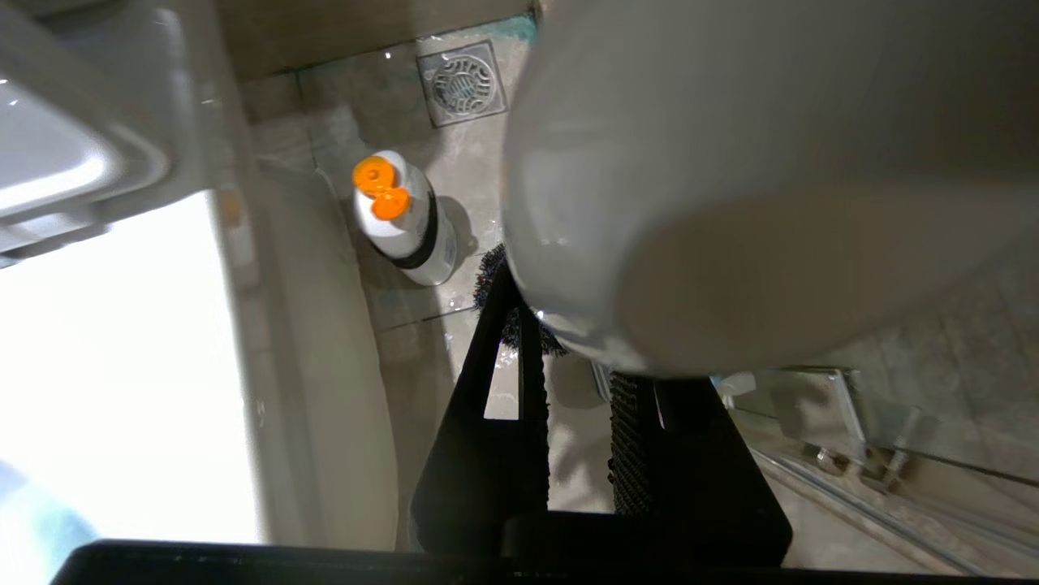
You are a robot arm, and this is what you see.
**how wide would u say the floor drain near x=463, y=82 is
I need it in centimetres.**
9.7 centimetres

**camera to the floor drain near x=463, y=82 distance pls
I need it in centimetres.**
67.1 centimetres

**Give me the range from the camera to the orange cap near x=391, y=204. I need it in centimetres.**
37.5 centimetres

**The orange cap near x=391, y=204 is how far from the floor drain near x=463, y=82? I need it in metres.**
0.362 metres

